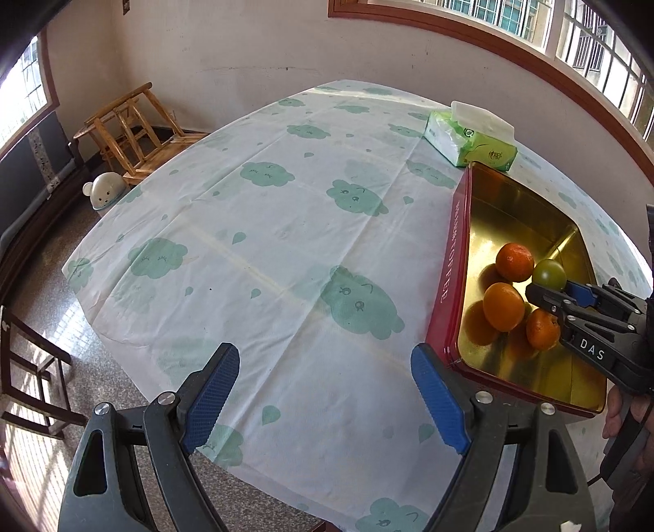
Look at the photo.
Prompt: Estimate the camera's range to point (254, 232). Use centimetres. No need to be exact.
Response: 22 cm

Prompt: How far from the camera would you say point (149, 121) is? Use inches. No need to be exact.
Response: 59 in

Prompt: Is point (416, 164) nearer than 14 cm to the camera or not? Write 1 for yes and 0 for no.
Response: 0

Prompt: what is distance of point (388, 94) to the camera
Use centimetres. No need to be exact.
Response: 47 cm

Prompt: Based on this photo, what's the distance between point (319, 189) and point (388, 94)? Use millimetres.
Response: 437 mm

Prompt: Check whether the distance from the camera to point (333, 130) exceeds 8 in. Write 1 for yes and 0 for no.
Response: 1

